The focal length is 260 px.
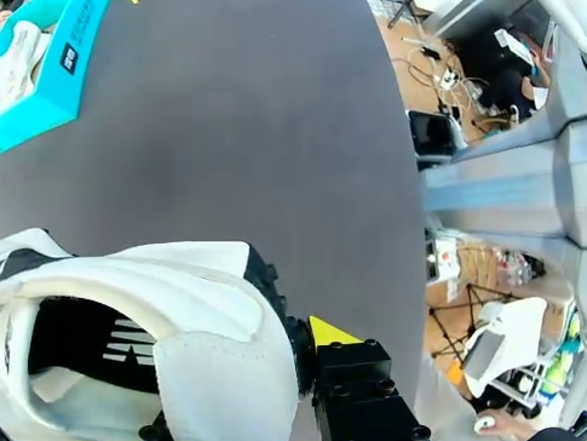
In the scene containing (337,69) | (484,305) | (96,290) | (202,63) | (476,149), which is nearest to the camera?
(96,290)

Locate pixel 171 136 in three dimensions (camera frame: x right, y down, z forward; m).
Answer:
(-0.199, -0.138, 0.369)

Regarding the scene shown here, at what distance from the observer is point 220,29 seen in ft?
1.25

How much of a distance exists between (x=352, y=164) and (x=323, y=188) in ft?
0.23

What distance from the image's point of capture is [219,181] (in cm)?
38.6

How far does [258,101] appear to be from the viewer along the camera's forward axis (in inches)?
15.64

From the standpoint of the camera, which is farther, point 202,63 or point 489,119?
point 489,119

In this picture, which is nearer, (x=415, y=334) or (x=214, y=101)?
(x=214, y=101)

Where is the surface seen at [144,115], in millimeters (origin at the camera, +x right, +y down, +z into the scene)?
(-253, -180, 358)

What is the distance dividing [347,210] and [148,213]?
0.33 meters

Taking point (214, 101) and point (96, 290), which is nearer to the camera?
point (96, 290)

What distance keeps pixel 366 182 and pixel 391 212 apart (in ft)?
0.24

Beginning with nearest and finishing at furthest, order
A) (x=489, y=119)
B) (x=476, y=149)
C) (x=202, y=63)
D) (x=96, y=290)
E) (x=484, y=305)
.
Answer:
1. (x=96, y=290)
2. (x=202, y=63)
3. (x=476, y=149)
4. (x=484, y=305)
5. (x=489, y=119)

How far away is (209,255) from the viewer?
110mm

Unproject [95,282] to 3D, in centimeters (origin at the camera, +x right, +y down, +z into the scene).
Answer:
(-6.4, 2.0, 6.3)

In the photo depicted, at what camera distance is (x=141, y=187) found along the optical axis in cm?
36.0

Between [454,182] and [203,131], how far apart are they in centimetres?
70.6

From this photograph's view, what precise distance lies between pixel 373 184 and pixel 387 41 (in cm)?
148.9

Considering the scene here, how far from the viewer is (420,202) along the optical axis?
1.507 ft

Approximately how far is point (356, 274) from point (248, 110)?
1.095 ft

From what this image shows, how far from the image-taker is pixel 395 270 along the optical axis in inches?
17.63

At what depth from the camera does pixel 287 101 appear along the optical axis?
1.335ft

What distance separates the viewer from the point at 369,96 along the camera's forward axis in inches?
17.25
